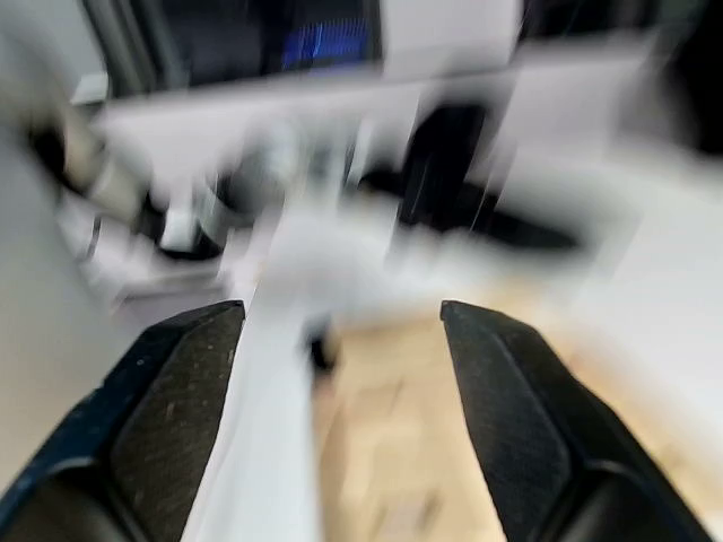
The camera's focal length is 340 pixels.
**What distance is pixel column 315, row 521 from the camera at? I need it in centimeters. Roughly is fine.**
I'd say 21cm.

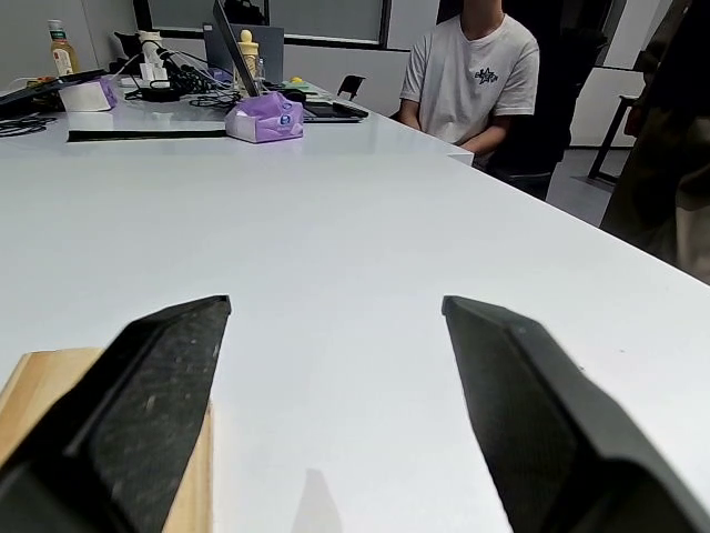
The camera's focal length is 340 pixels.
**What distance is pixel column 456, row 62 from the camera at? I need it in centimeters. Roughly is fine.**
I'd say 98cm.

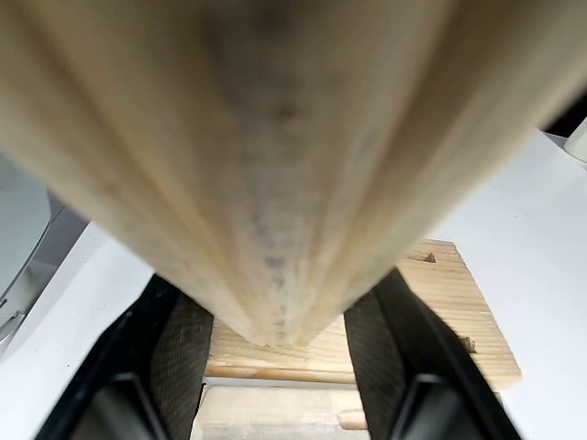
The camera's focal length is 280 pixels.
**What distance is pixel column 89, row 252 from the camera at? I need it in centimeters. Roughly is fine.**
I'd say 23cm.

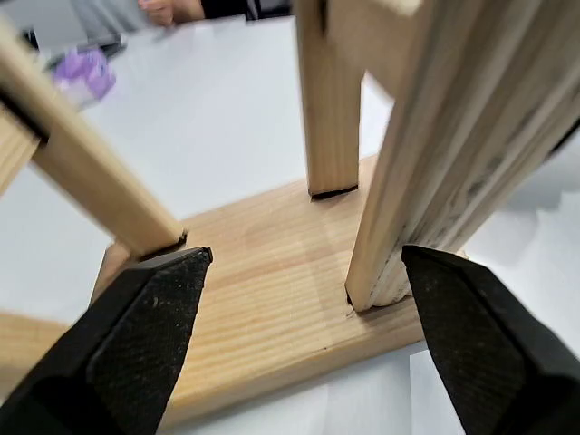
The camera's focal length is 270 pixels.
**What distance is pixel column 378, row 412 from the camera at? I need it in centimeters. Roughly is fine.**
I'd say 13cm.

